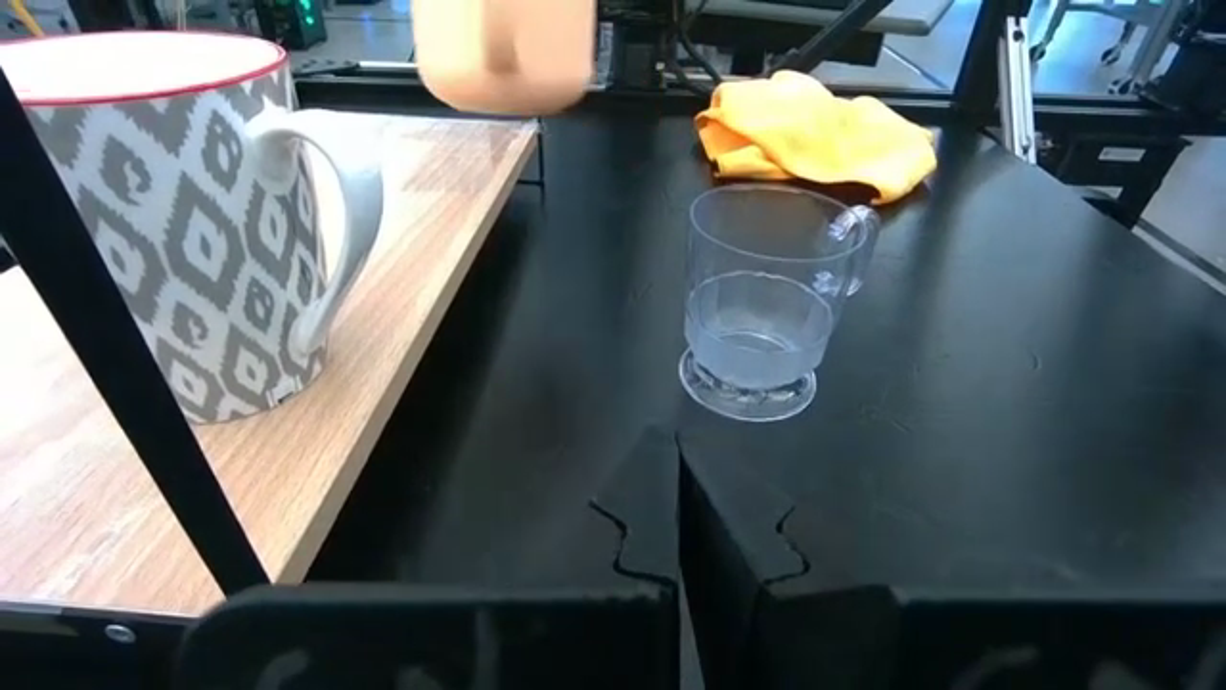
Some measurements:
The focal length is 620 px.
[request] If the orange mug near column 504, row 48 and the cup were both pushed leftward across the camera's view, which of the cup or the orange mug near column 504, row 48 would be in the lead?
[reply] the orange mug
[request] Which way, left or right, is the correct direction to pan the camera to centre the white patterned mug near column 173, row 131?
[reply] left
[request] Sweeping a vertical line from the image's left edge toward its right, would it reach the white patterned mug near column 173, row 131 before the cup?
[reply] yes
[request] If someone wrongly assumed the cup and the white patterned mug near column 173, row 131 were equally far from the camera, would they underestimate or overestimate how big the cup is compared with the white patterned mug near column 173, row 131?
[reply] underestimate
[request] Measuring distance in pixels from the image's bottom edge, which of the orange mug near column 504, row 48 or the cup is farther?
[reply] the orange mug
